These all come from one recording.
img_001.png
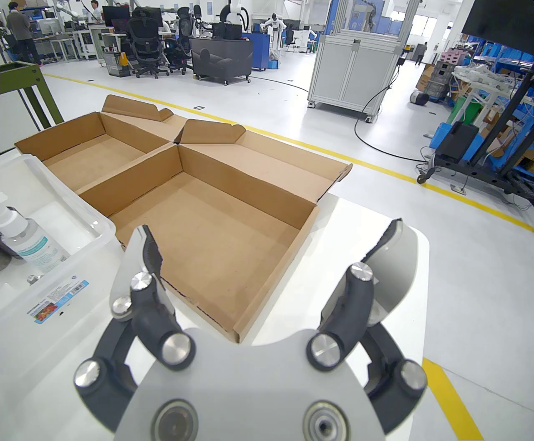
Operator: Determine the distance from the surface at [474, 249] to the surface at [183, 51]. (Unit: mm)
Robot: 5190 mm
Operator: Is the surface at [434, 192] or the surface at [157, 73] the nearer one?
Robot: The surface at [434, 192]
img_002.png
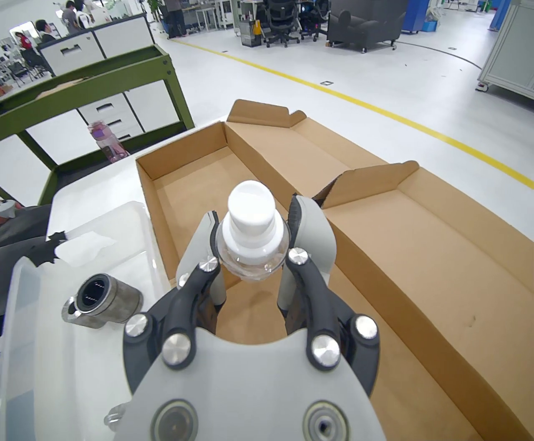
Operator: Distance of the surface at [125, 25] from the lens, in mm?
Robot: 1308 mm
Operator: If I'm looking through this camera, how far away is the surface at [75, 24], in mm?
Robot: 3936 mm
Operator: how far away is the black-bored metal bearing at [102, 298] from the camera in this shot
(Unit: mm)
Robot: 237 mm
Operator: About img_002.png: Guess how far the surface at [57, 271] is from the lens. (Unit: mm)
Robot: 301 mm
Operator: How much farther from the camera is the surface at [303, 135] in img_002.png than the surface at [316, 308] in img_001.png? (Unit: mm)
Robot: 258 mm
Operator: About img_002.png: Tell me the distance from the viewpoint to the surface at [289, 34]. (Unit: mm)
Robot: 3811 mm
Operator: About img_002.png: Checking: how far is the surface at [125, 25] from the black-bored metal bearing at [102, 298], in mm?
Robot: 1944 mm
